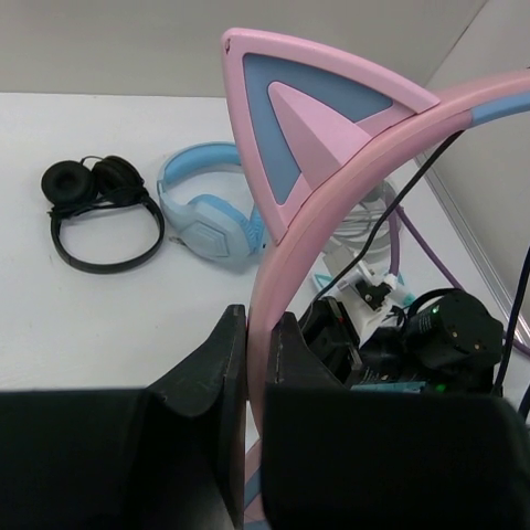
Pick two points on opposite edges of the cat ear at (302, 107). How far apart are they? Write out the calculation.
Actual size: about 3.9 cm
Endpoints: (235, 30), (348, 160)
Size in pixels = sqrt((348 - 235)^2 + (160 - 30)^2) = 172 px
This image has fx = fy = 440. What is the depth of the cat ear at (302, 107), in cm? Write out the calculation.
Distance from the camera = focal length * actual size / size in pixels = 440 * 3.9 / 172 = 10.0 cm
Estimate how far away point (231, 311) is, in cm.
13.3
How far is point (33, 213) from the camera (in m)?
0.593
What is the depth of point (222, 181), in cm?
73.2
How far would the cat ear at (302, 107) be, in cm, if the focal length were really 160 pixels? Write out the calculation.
Distance from the camera = focal length * actual size / size in pixels = 160 * 3.9 / 172 = 3.6 cm
